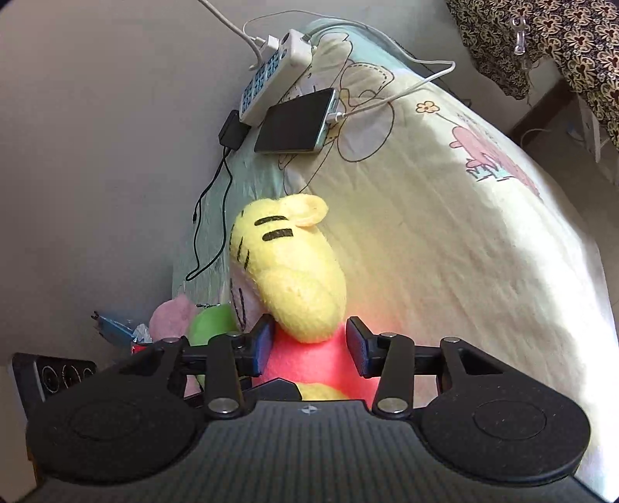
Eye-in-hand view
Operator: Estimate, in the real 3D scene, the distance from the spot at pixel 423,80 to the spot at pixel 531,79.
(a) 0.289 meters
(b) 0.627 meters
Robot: b
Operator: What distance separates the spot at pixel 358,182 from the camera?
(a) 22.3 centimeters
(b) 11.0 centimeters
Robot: a
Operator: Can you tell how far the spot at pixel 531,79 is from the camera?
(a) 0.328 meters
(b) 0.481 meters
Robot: b
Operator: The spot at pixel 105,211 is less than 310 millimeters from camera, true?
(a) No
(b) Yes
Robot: a
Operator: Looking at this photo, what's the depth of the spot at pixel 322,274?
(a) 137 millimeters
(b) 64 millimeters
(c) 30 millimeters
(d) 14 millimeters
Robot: a
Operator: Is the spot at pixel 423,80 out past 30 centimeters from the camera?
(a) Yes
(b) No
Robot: b
